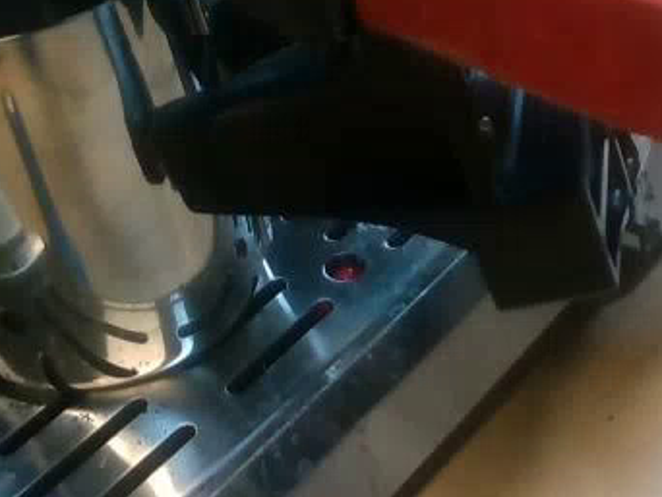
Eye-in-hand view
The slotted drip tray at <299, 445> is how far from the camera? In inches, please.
10.4
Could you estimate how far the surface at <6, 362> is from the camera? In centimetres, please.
28.5
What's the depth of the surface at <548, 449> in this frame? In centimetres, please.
31.8
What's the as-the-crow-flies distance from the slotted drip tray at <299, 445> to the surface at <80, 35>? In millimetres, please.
98
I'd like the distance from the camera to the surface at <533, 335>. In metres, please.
0.319
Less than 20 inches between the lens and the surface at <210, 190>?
Yes
